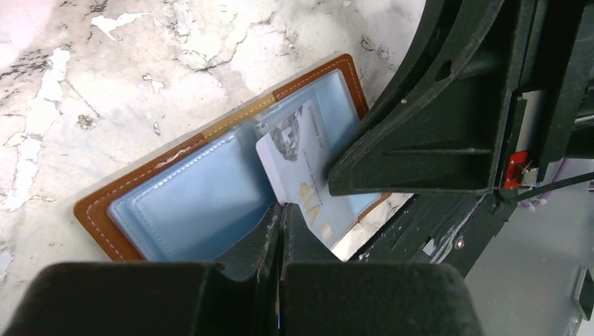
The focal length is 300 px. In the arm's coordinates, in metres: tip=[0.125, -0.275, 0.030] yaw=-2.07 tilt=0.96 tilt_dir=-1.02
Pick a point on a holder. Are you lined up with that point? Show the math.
Holder: at (168, 197)
Where the gripper would land if it went straight down: (265, 203)
Offset right in the picture ≈ -0.050 m
Offset up in the picture ≈ 0.009 m
Picture right, in the arm's axes = (cos(yaw), sin(yaw)) = (cos(-2.07), sin(-2.07)) = (-0.479, -0.878)
Picture up, in the arm's axes = (-sin(yaw), cos(yaw)) = (0.878, -0.479)
Move = offset right × picture right + offset up × picture up = -0.050 × (-0.479, -0.878) + 0.009 × (0.878, -0.479) = (0.032, 0.040) m
Goal = tip + move = (0.125, -0.275) + (0.032, 0.040) = (0.157, -0.235) m
Distance to move = √(0.032² + 0.040²) = 0.051 m
Lined up (within 0.02 m)? 0.051 ≥ 0.02, so no
